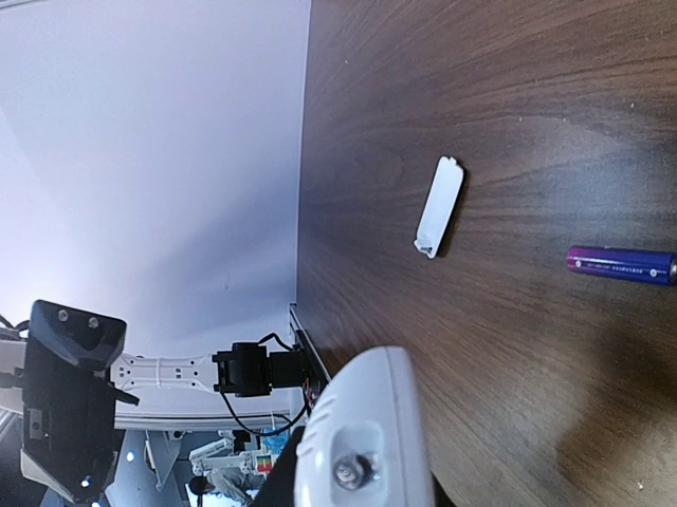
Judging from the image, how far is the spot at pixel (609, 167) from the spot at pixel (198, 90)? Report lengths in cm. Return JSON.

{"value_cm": 73.2}

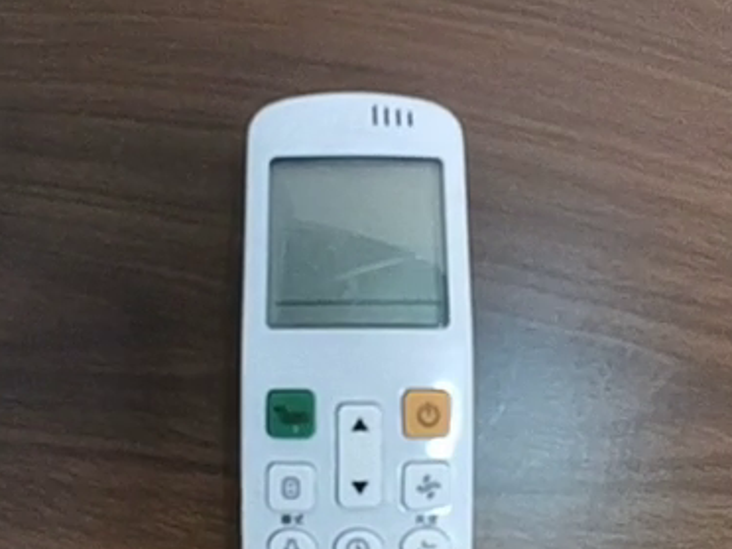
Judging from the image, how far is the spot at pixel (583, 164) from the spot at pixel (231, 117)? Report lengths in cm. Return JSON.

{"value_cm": 9.0}

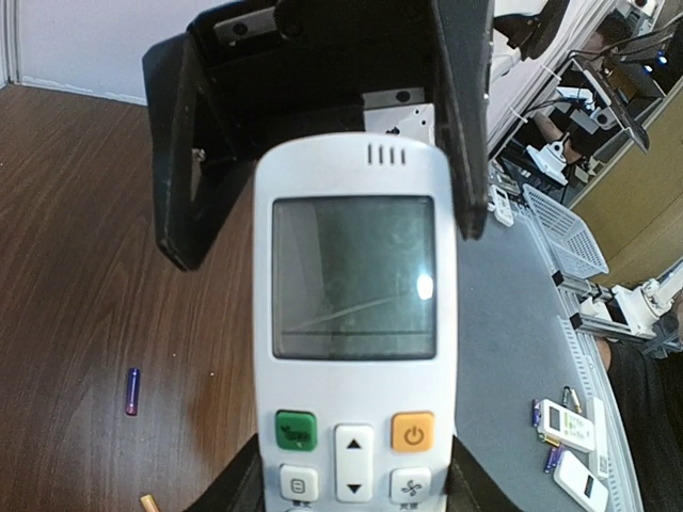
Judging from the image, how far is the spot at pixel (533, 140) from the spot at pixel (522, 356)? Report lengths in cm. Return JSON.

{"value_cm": 104.4}

